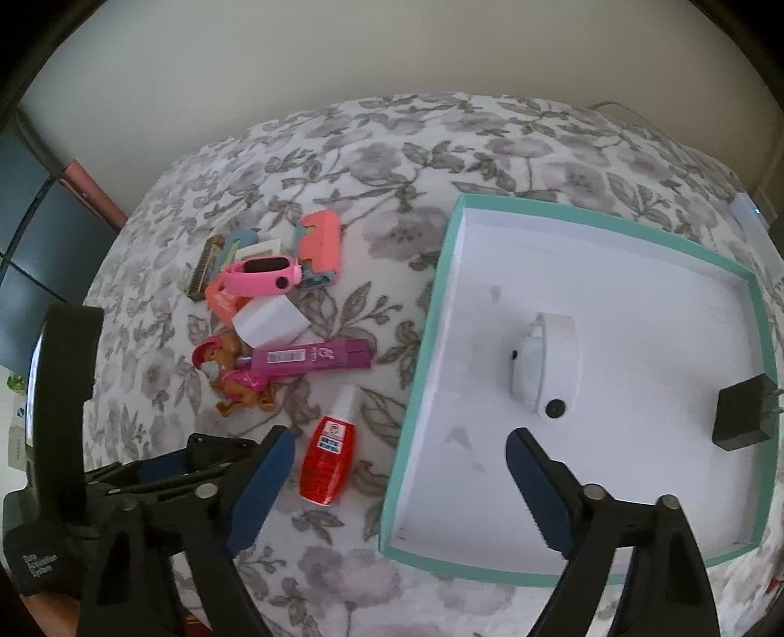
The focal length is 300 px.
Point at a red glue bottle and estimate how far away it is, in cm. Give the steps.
Position in the image: (330, 448)
Endpoints: (311, 437), (353, 450)
Size in pixels = sqrt((353 - 311)**2 + (450 - 437)**2) = 44 px
Actual size ~ 2.5 cm
Distance from the camera = focal length * actual size / size in pixels = 300 * 2.5 / 44 = 17.0 cm
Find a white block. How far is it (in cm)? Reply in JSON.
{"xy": [268, 319], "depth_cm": 18.4}
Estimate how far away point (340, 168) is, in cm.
28.6
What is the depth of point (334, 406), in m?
0.175
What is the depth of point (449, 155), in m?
0.253
